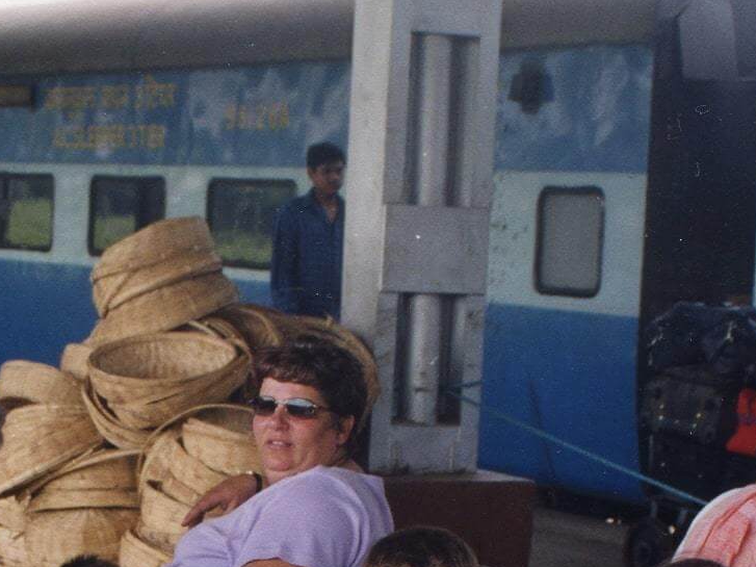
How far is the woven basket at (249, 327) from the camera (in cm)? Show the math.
Edges: (203, 317), (285, 335)
True size ~ 32.6 cm
Size in the image = sqrt((285 - 203)**2 + (335 - 317)**2) = 84 px
Focal length ~ 2000 px
Distance from the camera = focal length * true size / size in the image = 2000 * 32.6 / 84 = 776.2 cm
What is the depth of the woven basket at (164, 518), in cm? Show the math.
Edges: (139, 511), (185, 530)
True size ~ 18.6 cm
Size in the image = sqrt((185 - 139)**2 + (530 - 511)**2) = 50 px
Distance from the camera = focal length * true size / size in the image = 2000 * 18.6 / 50 = 744.0 cm
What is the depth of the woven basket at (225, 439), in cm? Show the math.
Edges: (181, 439), (253, 439)
True size ~ 25.8 cm
Size in the image = 253 - 181 = 72 px
Distance from the camera = focal length * true size / size in the image = 2000 * 25.8 / 72 = 716.7 cm
